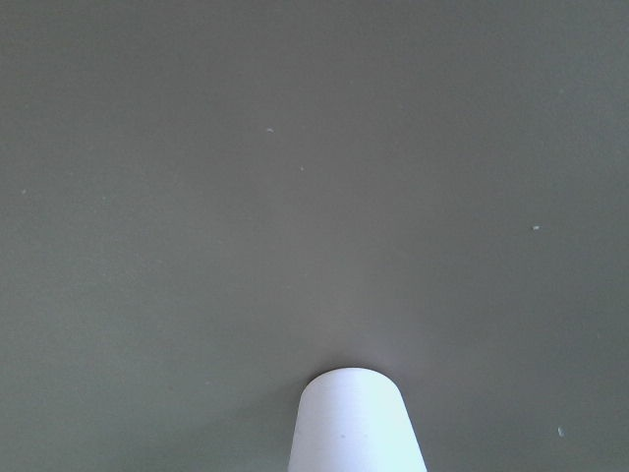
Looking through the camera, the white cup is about 217 mm away.
